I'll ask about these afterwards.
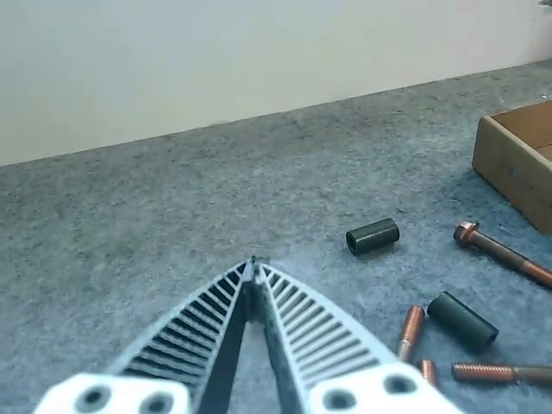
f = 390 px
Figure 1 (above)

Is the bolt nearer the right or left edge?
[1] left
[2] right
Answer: 2
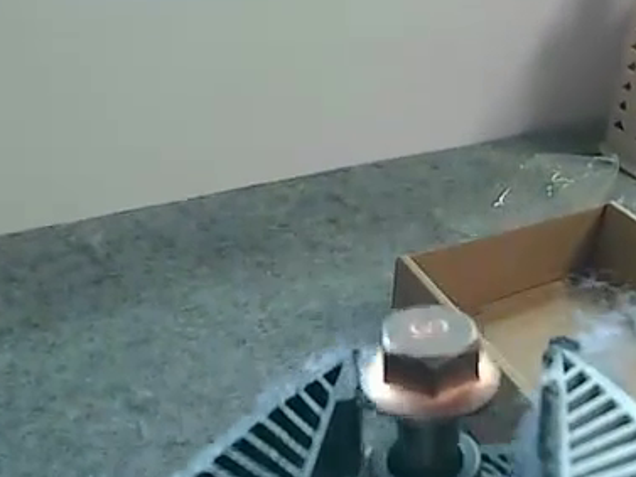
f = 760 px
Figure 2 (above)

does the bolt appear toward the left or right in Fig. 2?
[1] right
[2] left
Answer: 1
